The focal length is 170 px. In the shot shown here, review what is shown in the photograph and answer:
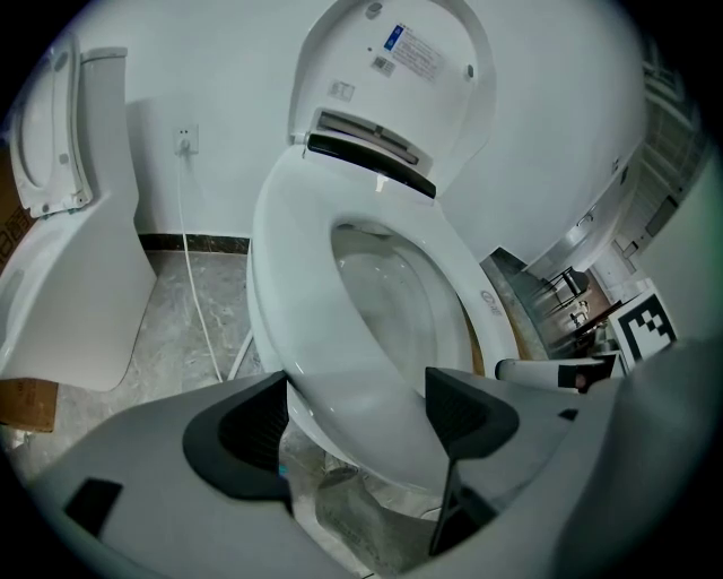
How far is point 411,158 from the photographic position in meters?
0.379

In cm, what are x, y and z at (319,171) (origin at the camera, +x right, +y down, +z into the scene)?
(-6.7, -19.8, 24.9)

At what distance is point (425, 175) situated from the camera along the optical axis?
0.390 m

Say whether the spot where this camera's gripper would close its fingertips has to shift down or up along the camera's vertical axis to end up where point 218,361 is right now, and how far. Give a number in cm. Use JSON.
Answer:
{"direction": "down", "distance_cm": 16.5}

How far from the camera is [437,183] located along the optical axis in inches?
15.06

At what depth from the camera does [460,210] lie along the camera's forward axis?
2.291 ft

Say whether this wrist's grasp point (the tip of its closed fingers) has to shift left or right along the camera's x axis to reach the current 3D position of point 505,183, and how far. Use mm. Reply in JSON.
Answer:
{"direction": "right", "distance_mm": 667}

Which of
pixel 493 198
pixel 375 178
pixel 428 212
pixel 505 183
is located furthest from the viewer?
pixel 493 198

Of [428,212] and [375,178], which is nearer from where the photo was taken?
[375,178]

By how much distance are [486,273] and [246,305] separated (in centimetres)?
140.7

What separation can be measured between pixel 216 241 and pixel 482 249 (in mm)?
1457

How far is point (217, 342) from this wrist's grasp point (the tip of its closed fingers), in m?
0.576

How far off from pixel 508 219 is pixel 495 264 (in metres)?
0.332

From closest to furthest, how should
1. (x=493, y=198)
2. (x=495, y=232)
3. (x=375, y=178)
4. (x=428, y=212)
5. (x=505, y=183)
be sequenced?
1. (x=375, y=178)
2. (x=428, y=212)
3. (x=505, y=183)
4. (x=493, y=198)
5. (x=495, y=232)

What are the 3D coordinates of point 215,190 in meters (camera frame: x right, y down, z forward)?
(-0.461, -0.317, 0.404)

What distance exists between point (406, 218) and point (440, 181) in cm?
20.9

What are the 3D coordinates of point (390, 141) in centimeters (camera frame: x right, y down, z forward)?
(7.5, -36.0, 33.8)

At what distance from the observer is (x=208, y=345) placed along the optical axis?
42.0cm

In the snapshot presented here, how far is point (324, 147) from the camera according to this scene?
0.245 metres

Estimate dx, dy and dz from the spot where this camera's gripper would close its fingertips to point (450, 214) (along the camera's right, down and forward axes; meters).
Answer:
(0.414, -0.405, 0.598)

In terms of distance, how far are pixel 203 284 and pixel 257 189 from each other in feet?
1.321

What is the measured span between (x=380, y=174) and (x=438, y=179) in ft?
0.660

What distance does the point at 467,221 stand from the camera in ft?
2.485

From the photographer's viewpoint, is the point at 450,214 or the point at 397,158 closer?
the point at 397,158

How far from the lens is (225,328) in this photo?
47.4 centimetres

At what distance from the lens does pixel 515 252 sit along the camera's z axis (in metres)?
1.099

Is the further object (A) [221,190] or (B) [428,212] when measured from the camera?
(A) [221,190]
